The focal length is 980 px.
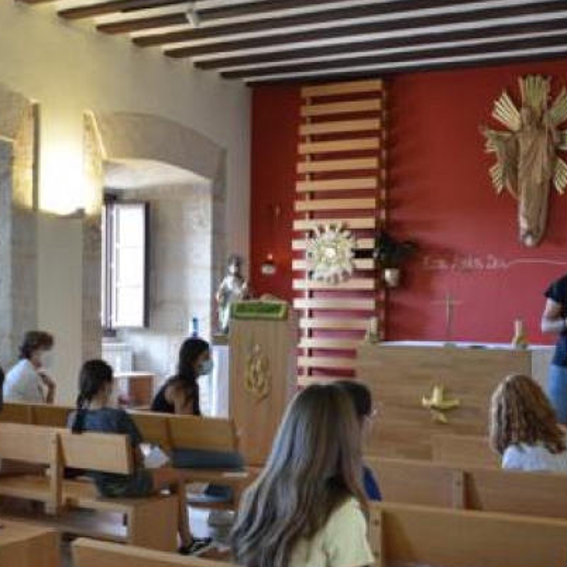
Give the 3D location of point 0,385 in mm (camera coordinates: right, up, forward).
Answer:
(-1558, -562, 5325)

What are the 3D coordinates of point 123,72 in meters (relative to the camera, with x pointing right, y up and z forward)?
(-1.42, 1.87, 8.78)

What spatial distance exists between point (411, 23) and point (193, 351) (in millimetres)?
3794

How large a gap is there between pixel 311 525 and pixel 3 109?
6106 millimetres

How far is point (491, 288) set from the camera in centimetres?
942

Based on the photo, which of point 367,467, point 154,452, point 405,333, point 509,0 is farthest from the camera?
point 405,333

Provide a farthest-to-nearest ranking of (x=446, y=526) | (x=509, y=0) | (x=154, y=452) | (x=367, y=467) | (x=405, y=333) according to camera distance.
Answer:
(x=405, y=333)
(x=509, y=0)
(x=154, y=452)
(x=367, y=467)
(x=446, y=526)

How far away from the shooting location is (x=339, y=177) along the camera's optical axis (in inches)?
402

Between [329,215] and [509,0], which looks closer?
[509,0]

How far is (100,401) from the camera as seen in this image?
4767 millimetres

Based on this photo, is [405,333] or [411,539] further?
[405,333]

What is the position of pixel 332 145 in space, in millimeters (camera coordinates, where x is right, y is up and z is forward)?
(497, 1406, 10145)

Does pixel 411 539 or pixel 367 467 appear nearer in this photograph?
pixel 411 539

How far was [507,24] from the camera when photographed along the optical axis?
26.8 ft

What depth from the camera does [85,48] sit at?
27.4 feet

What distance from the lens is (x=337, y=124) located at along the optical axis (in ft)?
33.3

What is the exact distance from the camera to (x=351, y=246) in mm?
10007

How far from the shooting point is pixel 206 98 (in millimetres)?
9899

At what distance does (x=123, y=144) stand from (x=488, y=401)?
12.8 feet

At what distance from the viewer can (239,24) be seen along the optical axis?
8323mm

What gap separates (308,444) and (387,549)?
31.2 inches

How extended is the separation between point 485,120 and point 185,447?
5337mm

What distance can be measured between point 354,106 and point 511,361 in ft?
12.7
